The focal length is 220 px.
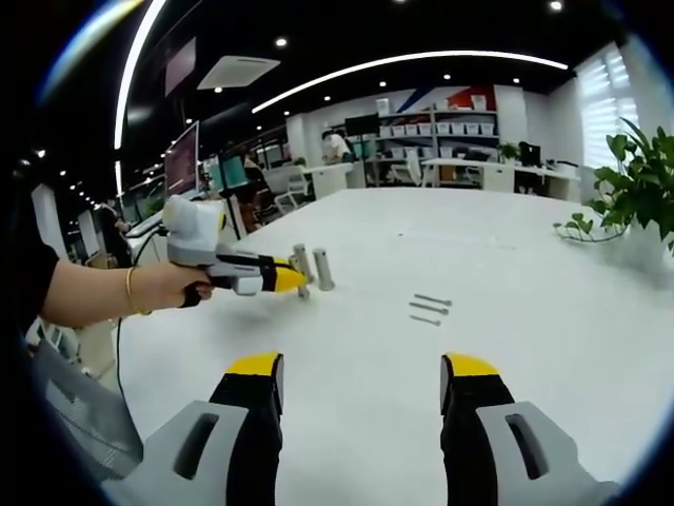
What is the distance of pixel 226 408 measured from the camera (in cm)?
7.5

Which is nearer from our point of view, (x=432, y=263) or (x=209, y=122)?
(x=432, y=263)

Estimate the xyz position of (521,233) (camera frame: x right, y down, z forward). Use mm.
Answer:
(413, -57, 424)

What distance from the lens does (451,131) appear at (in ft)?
13.759

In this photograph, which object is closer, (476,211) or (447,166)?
(476,211)

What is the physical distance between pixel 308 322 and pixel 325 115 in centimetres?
666.9

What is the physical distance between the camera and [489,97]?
11.224 ft

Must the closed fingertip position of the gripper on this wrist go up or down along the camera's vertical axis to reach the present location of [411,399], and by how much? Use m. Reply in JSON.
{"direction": "down", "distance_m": 0.064}

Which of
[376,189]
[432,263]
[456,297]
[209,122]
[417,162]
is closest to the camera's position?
[456,297]

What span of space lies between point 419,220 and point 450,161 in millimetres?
3030

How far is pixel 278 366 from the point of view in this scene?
4.84 inches

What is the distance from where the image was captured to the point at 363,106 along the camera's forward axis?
196.44 inches

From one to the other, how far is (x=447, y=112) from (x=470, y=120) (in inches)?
22.75

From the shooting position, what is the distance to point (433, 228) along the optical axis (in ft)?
1.681

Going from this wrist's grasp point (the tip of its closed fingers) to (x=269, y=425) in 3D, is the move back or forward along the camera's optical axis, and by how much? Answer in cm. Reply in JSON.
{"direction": "back", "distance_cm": 4.3}

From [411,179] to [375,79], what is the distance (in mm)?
3061

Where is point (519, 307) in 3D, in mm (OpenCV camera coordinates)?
(225, 67, 231)

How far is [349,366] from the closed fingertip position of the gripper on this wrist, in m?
0.098

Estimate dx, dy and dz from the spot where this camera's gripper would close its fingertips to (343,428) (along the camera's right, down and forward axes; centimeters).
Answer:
(-1.0, 8.2, 2.1)

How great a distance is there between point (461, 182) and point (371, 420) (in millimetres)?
4881

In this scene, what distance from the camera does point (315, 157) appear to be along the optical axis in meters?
5.972

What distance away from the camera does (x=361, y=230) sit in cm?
56.2

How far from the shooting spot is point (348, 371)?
0.667ft

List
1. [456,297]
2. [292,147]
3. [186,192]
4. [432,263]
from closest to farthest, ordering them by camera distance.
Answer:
[456,297], [432,263], [186,192], [292,147]

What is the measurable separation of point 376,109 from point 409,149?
4.682ft

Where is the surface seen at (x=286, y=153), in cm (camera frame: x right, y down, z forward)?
(-193.4, -311.4, 602.1)

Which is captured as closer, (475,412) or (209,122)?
(475,412)
